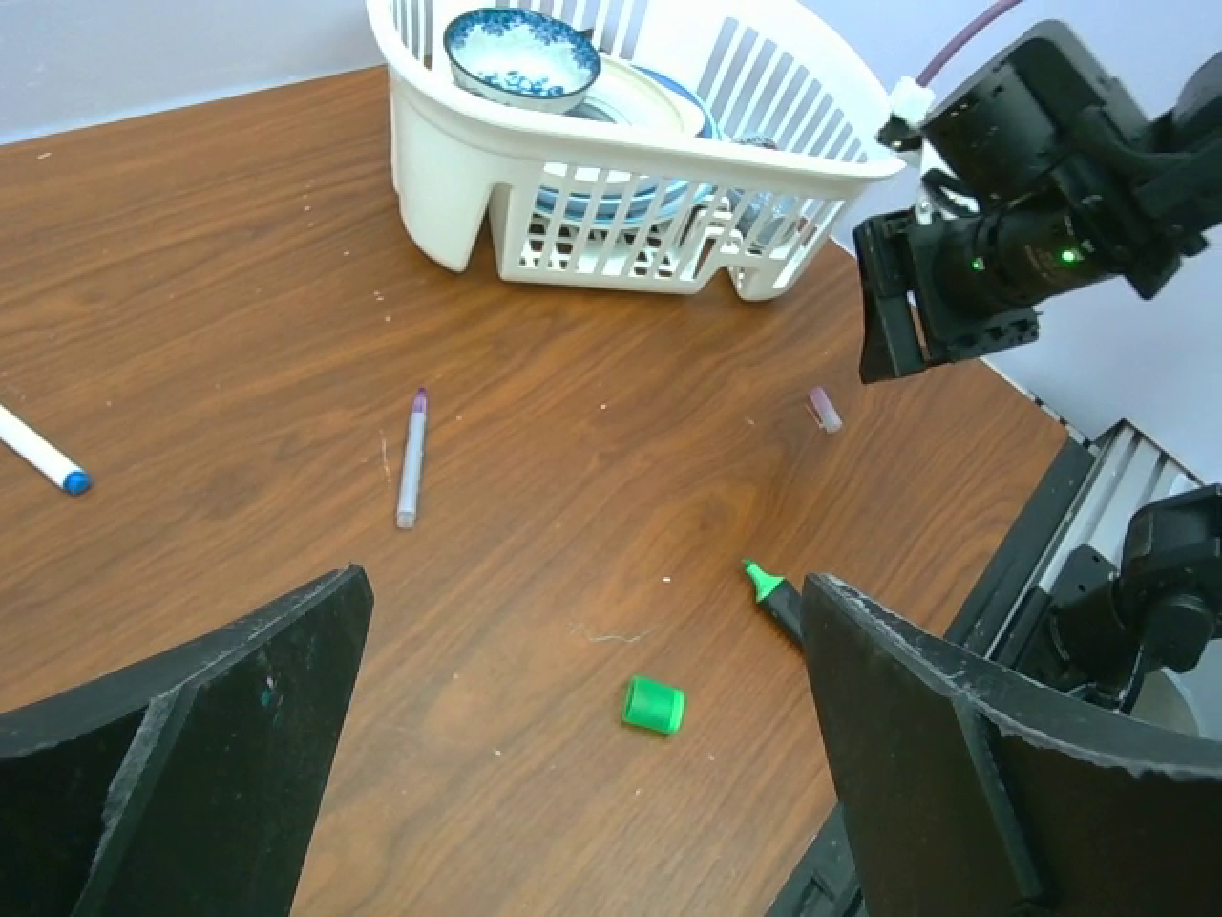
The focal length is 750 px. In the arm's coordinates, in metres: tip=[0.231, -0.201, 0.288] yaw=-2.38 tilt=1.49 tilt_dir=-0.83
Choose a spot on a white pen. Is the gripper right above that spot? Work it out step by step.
White pen: at (20, 434)
Where the gripper would land: (452, 841)
Offset right in the image: about -0.260 m
Offset up in the image: about 0.185 m
Image right, in the arm's axes = (cos(yaw), sin(yaw)) = (cos(-2.38), sin(-2.38)) = (-0.724, -0.690)
Image up, in the arm's axes = (-sin(yaw), cos(yaw)) = (0.690, -0.724)
Move = offset right * image right + offset up * image up = -0.260 * (-0.724, -0.690) + 0.185 * (0.690, -0.724) = (0.316, 0.045) m
Target = tip + move = (0.231, -0.201) + (0.316, 0.045) = (0.547, -0.156) m
Distance to move = sqrt(0.316^2 + 0.045^2) = 0.319 m
Lined up (within 0.02 m)? 0.319 >= 0.02, so no
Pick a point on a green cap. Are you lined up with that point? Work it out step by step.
Green cap: at (652, 705)
Where the gripper would land: (452, 841)
Offset right in the image: about 0.099 m
Offset up in the image: about 0.071 m
Image right, in the arm's axes = (cos(yaw), sin(yaw)) = (cos(-2.38), sin(-2.38)) = (-0.724, -0.690)
Image up, in the arm's axes = (-sin(yaw), cos(yaw)) = (0.690, -0.724)
Move = offset right * image right + offset up * image up = 0.099 * (-0.724, -0.690) + 0.071 * (0.690, -0.724) = (-0.023, -0.120) m
Target = tip + move = (0.231, -0.201) + (-0.023, -0.120) = (0.208, -0.321) m
Distance to move = sqrt((-0.023)^2 + (-0.120)^2) = 0.122 m
Lined up (within 0.02 m)? 0.122 >= 0.02, so no
